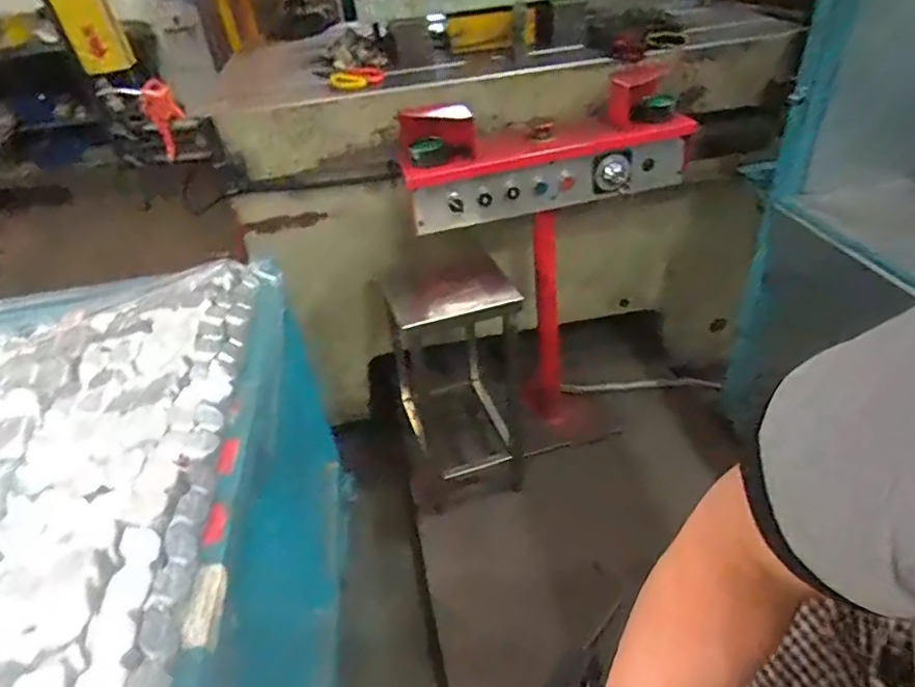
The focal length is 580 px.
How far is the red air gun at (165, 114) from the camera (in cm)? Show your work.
Endpoints: (140, 88), (177, 155)
Real size ≈ 14.2 cm
Size in the image = √((177 − 140)² + (155 − 88)²) = 77 px
Distance = focal length × real size ÷ size in the image = 580 × 14.2 ÷ 77 = 107.0 cm
